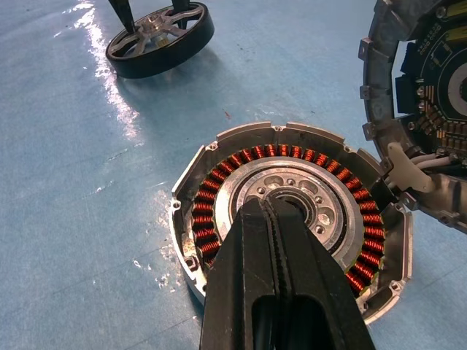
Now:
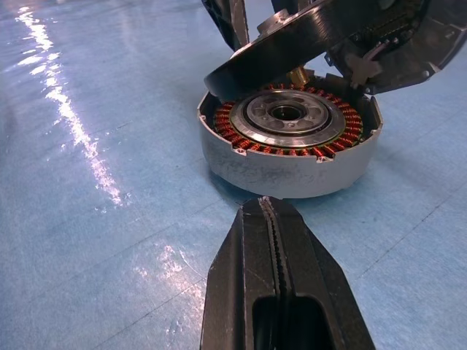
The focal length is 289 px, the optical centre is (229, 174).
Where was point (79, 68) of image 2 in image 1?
[79, 48]
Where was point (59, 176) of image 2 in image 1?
[19, 223]
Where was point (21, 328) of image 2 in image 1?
out of view
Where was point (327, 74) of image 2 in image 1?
[360, 151]
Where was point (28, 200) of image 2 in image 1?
out of view
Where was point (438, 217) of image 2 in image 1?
out of view
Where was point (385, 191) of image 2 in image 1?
[394, 328]
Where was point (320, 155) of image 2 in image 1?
hidden
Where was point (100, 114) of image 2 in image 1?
[85, 129]
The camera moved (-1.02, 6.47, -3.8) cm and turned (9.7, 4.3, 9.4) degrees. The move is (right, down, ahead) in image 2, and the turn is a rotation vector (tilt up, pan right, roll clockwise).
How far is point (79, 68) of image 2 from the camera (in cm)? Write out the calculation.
Match in image 1: (79, 48)
Lens distortion: small
Without the rotation = (79, 48) rotated by (-9.7, -4.3, -9.4) degrees = (44, 125)
Parallax in y = 125 - 68 = 57 px
Pixels from centre = 125 - 174 = -49 px
Depth = (focal length · move down - pixels from centre · move ahead) / parallax = (289 · 6.47 - (-49) · (-3.8)) / 57 = (1869.83 - 186.2) / 57 = 1683.63 / 57 = 29.5 cm
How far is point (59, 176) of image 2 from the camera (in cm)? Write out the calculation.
Match in image 1: (19, 223)
Lens distortion: small
Without the rotation = (19, 223) rotated by (-9.7, -4.3, -9.4) degrees = (-13, 321)
Parallax in y = 321 - 176 = 145 px
Pixels from centre = 321 - 174 = 147 px
Depth = (focal length · move down - pixels from centre · move ahead) / parallax = (289 · 6.47 - 147 · (-3.8)) / 145 = (1869.83 - (-558.6)) / 145 = 2428.43 / 145 = 16.7 cm
